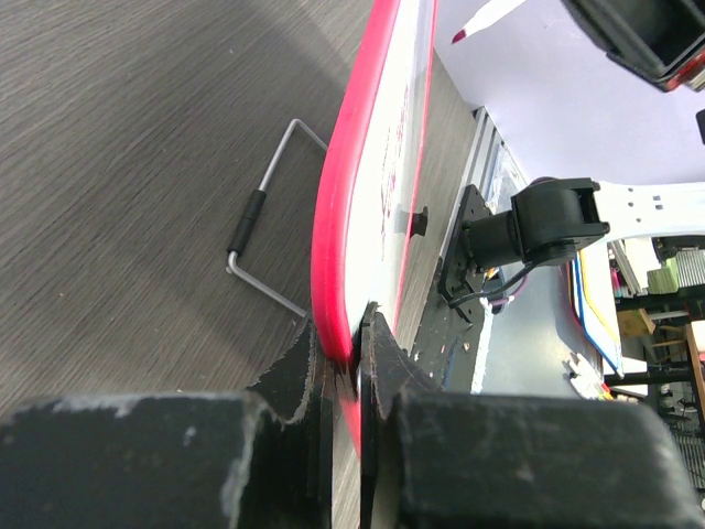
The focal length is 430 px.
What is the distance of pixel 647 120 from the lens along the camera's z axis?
667 millimetres

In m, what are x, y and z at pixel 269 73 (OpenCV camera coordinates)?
(-0.069, -0.159, 0.353)

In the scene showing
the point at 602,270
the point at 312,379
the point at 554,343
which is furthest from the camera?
the point at 602,270

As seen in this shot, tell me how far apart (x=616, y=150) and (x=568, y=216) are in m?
0.386

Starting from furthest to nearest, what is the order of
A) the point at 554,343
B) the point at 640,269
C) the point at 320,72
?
the point at 640,269 → the point at 554,343 → the point at 320,72

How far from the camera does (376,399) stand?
73 mm

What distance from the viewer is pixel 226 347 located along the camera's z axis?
26.7cm

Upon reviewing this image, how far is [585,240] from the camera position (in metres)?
0.443

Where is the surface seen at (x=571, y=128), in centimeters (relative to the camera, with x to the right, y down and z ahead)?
(36.2, -23.1, 71.4)

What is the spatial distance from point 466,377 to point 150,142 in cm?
38.2

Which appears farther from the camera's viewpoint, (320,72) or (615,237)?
(615,237)

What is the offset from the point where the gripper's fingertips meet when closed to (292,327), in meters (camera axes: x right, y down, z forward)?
(-0.040, 0.025, 0.161)

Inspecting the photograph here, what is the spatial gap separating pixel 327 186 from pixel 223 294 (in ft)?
0.669

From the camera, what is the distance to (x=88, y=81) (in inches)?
9.47

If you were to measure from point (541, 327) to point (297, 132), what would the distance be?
20.69 inches

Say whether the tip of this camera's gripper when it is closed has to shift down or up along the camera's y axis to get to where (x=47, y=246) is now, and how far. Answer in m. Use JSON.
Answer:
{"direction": "up", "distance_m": 0.028}

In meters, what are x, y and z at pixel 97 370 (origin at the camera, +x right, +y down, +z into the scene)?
(-0.126, 0.051, 0.211)

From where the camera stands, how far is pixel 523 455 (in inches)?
1.24

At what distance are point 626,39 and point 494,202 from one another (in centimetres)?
47.6

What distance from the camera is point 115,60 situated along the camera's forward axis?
255 mm

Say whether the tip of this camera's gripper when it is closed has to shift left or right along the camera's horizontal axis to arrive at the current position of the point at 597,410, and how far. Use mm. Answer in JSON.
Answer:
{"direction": "right", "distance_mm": 22}

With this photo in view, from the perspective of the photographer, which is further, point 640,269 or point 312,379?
point 640,269

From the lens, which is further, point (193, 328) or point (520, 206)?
point (520, 206)

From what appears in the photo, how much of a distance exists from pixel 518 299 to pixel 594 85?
0.345 meters

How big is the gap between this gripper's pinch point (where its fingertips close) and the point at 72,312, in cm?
14.7

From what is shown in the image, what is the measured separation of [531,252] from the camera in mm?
467

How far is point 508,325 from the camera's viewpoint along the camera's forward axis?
600 millimetres
